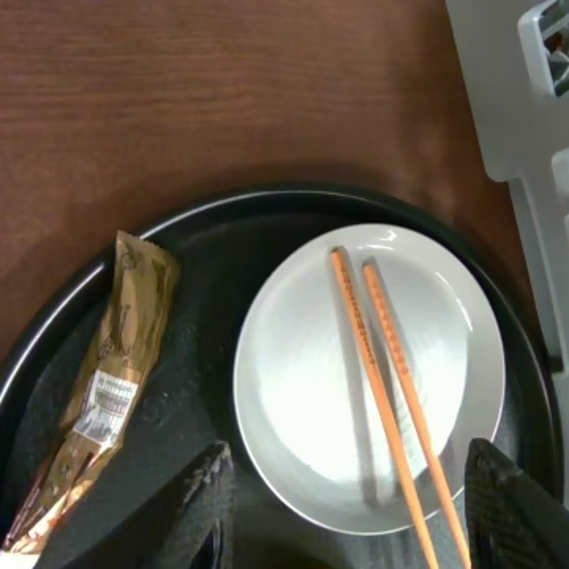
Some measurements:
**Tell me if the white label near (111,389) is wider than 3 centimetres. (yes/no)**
No

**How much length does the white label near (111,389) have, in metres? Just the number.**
0.029

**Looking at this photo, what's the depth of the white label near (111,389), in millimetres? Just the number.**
239

